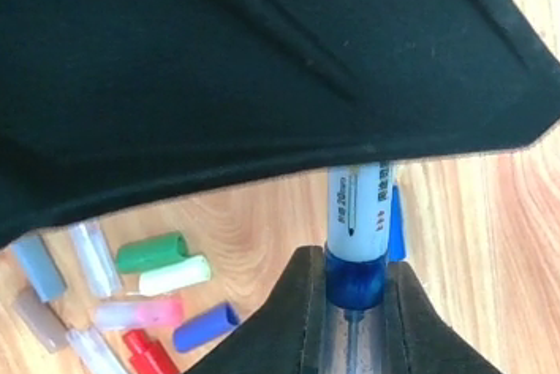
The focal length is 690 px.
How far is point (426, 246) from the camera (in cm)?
30.1
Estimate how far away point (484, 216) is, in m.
0.296
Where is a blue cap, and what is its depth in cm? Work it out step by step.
Location: (195, 330)
Opposite edges: (174, 343), (235, 312)
Size in pixels = √((235 − 174)² + (343 − 312)²) = 68 px
True size ≈ 3.3 cm
Depth = focal length × true size / size in pixels = 690 × 3.3 / 68 = 33.5 cm
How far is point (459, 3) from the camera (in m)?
0.094
